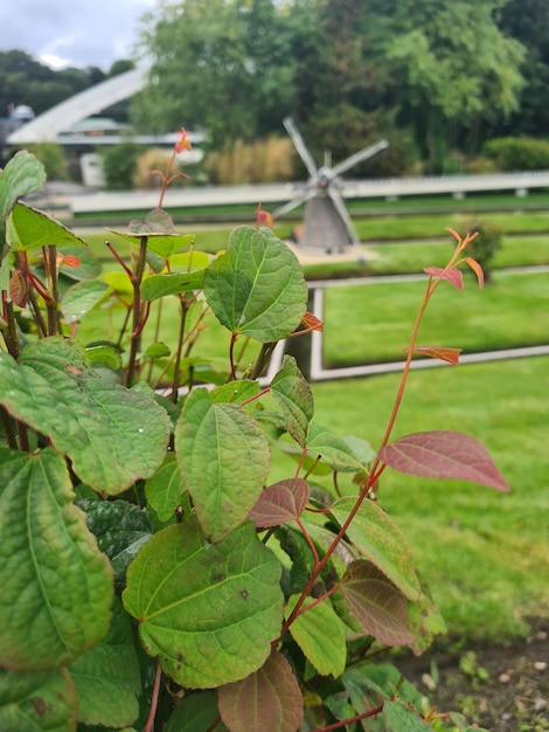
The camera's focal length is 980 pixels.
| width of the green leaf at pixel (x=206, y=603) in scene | 75 mm. |
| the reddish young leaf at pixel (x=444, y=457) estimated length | 57 mm. |
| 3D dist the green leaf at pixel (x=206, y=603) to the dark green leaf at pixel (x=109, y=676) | 57 mm. |
